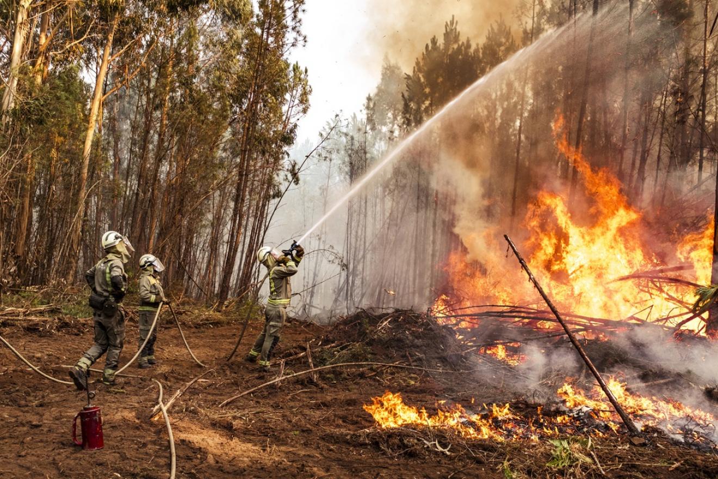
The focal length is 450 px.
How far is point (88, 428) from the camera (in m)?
3.846
